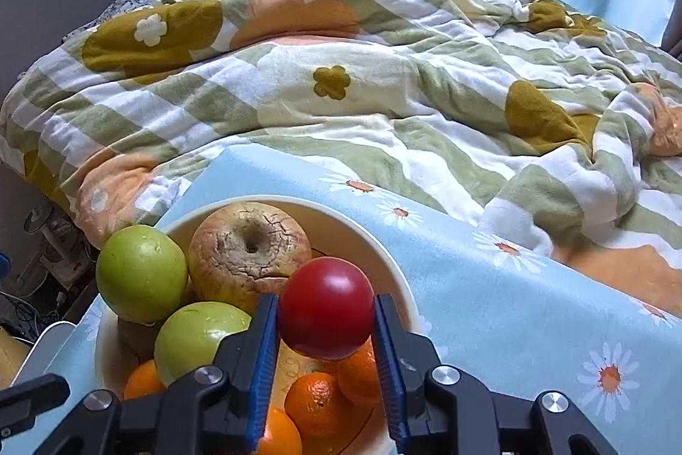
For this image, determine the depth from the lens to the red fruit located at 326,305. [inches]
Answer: 4.2in
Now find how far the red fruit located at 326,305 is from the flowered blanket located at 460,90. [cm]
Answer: 55.2cm
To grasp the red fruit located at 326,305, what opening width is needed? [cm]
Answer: 2.9cm
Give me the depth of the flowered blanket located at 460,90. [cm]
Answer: 55.6cm
